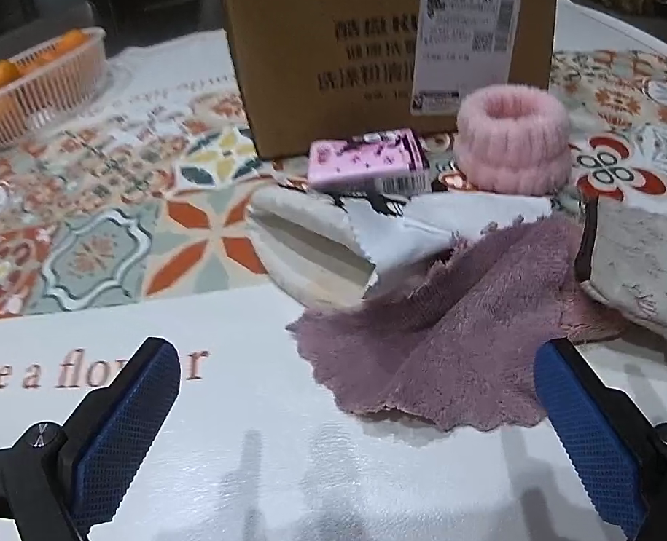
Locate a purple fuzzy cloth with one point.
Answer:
[434,341]

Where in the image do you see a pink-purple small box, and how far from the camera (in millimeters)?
[369,162], 257 millimeters

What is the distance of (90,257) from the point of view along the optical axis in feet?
0.896

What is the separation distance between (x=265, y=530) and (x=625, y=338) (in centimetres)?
18.1

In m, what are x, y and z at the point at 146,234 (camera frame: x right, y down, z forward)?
(-0.125, -0.021, 0.281)

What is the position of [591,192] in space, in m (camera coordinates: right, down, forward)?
(0.169, -0.047, 0.257)

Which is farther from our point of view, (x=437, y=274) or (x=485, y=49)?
(x=485, y=49)

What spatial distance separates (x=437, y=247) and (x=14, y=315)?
26.4 centimetres

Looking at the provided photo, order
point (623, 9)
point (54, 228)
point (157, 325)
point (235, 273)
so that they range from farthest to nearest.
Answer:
point (623, 9) → point (54, 228) → point (235, 273) → point (157, 325)

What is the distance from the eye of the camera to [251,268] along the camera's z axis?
0.819 ft

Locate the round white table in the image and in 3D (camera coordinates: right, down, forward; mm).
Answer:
(289, 486), at (-18, 86, 162)

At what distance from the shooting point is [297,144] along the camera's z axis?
1.032 feet

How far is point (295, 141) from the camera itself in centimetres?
31.3

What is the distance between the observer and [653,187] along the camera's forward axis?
0.254 meters

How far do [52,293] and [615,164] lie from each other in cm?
40.4

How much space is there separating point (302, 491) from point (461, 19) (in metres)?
0.286

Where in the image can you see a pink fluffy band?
[512, 144]

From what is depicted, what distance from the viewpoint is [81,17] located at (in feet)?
2.091

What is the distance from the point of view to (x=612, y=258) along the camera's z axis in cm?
17.2

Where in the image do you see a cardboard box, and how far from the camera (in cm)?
[383, 35], 26.0 cm

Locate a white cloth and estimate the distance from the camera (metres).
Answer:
(420, 231), 0.188 metres

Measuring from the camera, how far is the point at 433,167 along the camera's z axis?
0.296 m

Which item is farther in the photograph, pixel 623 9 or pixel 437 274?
pixel 623 9
